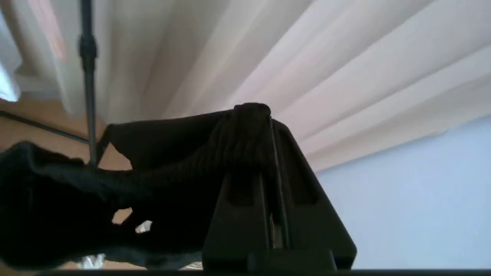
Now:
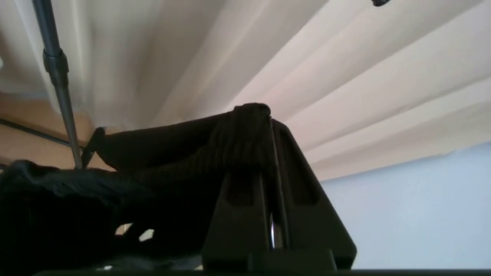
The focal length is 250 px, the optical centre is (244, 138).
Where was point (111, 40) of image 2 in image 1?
[128, 36]
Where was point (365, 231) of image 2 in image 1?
[367, 214]
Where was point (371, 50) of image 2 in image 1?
[365, 37]
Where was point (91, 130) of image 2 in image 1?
[103, 126]
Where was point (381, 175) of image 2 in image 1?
[380, 161]
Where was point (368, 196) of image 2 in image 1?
[368, 182]
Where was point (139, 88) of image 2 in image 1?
[150, 84]
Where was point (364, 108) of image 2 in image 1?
[361, 94]
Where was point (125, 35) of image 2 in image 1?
[140, 31]
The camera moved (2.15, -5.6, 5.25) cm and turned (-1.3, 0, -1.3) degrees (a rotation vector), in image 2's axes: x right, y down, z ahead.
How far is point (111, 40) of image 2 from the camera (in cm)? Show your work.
In image 1: (128, 36)
Lens distortion: small
Without the rotation = (128, 36) rotated by (1.3, 0, 1.3) degrees = (129, 27)
Parallax in x = 129 − 111 = 18 px
Pixels from centre = 129 − 244 = -115 px
Depth = (focal length × move right − pixels from centre × move ahead) ÷ parallax = (250 × 2.15 − (-115) × 5.25) ÷ 18 = (537.5 − (-603.75)) ÷ 18 = 1141.25 ÷ 18 = 63.4 cm
